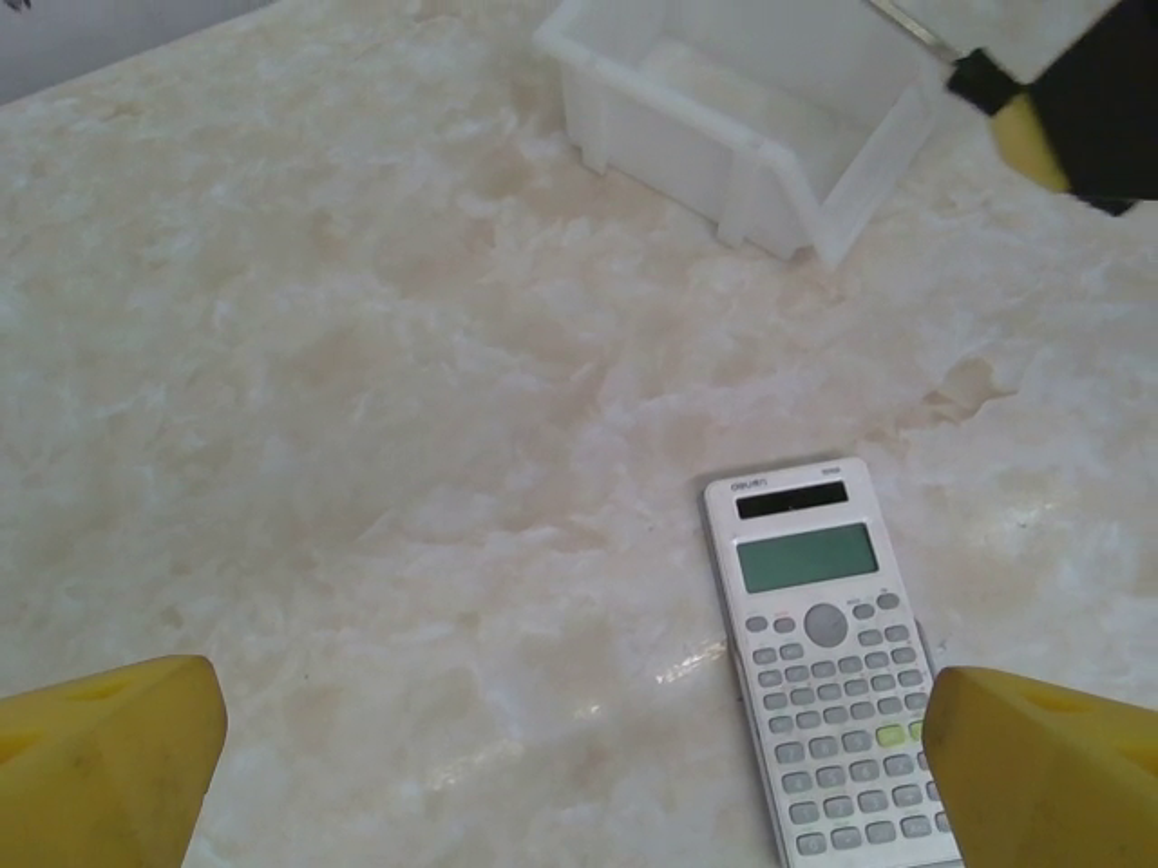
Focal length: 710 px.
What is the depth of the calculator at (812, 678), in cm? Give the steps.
True size: about 8.2 cm
Edge pixels: (741, 693), (929, 654)
Apparent size = sqrt((929 - 741)^2 + (693 - 654)^2) = 192 px
Depth = focal length * true size / apparent size = 710 * 8.2 / 192 = 30.3 cm
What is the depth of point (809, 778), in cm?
28.9
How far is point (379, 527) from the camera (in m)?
0.354
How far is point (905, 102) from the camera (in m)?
0.358
